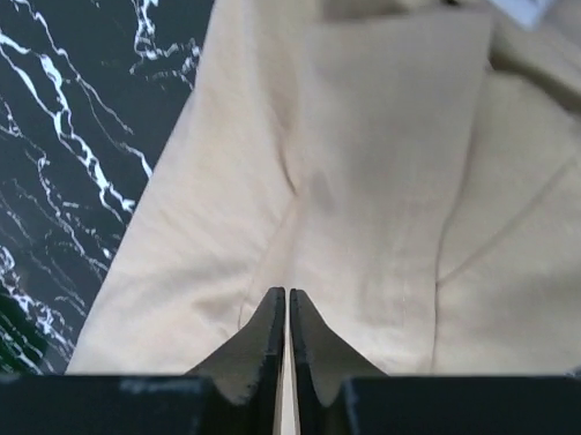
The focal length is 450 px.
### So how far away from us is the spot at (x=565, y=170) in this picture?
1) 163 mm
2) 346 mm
1

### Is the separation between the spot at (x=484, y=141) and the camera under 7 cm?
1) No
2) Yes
1

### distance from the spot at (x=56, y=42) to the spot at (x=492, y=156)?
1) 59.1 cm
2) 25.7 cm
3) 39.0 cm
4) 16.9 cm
2

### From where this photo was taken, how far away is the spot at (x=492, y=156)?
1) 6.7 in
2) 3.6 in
1

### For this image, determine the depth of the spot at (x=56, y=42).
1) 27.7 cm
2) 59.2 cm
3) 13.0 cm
1

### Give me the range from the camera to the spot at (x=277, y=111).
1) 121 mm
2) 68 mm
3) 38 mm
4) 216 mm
4

